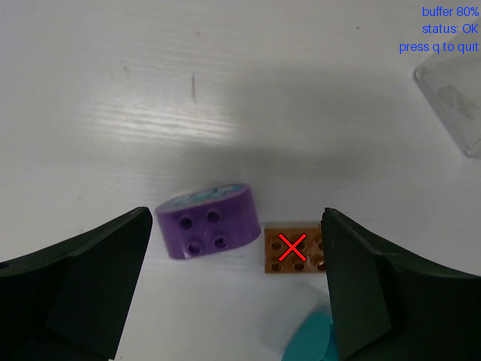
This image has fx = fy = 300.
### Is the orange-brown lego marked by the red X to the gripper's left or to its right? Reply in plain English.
From what I can see, right.

